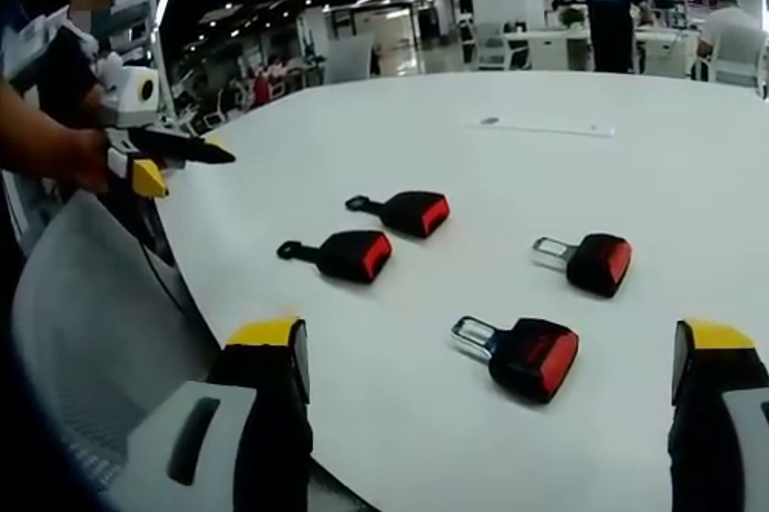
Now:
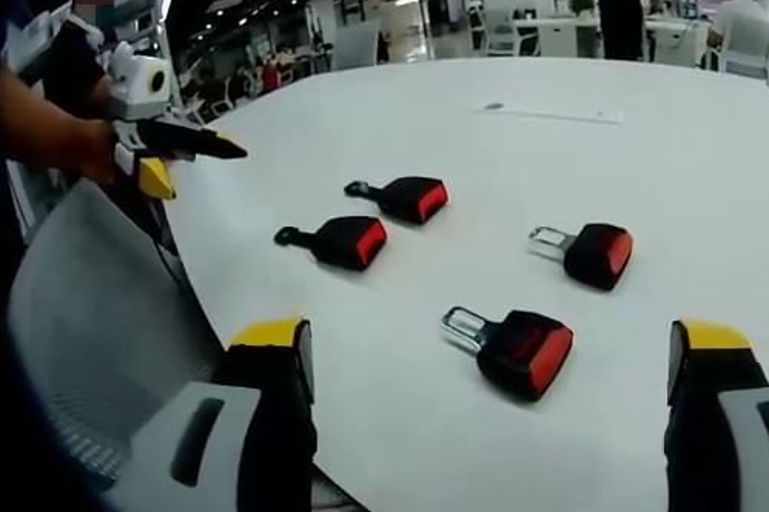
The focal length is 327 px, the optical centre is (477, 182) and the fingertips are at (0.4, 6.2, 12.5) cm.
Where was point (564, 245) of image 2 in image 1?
[566, 256]
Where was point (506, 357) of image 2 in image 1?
[517, 362]
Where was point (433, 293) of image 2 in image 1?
[440, 305]
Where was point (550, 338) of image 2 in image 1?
[558, 343]
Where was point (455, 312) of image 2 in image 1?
[465, 321]
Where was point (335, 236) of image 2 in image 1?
[340, 250]
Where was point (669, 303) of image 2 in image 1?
[668, 308]
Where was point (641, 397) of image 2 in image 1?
[645, 398]
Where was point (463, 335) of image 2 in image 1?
[473, 343]
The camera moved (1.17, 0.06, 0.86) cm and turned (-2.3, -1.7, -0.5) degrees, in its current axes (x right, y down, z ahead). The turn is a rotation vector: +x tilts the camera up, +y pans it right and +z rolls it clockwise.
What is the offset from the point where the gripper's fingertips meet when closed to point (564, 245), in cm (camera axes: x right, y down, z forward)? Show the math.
Match in image 1: (566, 256)
Lens distortion: too large to triangulate
Depth by eye ~ 27.8 cm
Right of the camera ~ 7.7 cm
Down from the camera ~ 5.6 cm
From the fingertips = (right, down, depth) - fingertips = (7.7, 5.6, 27.8) - (0.4, 6.2, 12.5) = (7.3, -0.6, 15.3) cm
Between the fingers? no
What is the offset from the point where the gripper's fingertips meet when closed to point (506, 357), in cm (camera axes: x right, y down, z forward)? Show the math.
Match in image 1: (517, 362)
Lens distortion: too large to triangulate
Depth by eye ~ 17.5 cm
Right of the camera ~ 1.7 cm
Down from the camera ~ 10.5 cm
From the fingertips = (right, down, depth) - fingertips = (1.7, 10.5, 17.5) - (0.4, 6.2, 12.5) = (1.3, 4.3, 5.0) cm
Between the fingers? no
